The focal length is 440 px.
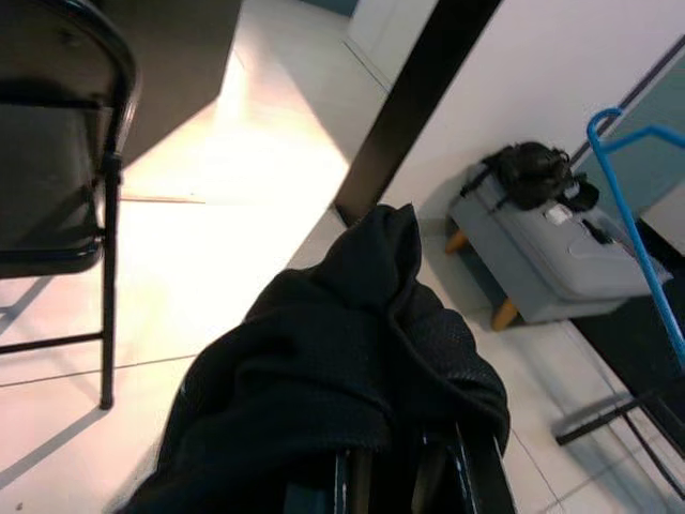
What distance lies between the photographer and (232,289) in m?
1.081

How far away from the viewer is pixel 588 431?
3.732 ft

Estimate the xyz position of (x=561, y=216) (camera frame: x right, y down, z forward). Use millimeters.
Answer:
(629, -116, 1276)

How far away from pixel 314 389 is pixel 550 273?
47.95 inches

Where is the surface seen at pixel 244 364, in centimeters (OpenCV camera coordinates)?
(-1.8, 1.9, 7.5)

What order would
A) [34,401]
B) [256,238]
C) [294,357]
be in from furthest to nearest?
1. [256,238]
2. [34,401]
3. [294,357]

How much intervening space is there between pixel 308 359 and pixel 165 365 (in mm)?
914

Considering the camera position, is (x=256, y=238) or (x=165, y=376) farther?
(x=256, y=238)

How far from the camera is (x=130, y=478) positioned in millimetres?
740

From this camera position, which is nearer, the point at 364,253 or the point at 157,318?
the point at 364,253

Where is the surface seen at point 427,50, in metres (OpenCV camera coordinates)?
(0.208, -0.527, 1.117)

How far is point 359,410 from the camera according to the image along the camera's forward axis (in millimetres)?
67

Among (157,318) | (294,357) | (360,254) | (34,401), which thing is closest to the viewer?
(294,357)

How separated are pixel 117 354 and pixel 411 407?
0.930 meters

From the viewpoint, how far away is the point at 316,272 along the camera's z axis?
9.7cm

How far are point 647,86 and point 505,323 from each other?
2.989 feet

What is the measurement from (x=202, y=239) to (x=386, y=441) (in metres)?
1.148

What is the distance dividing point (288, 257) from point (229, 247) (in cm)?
16.5

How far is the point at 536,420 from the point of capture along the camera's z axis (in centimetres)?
120.5

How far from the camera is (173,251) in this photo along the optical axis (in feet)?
3.551

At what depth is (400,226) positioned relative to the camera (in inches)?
3.91

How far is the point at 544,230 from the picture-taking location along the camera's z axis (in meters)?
1.206

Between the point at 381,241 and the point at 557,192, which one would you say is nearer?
the point at 381,241
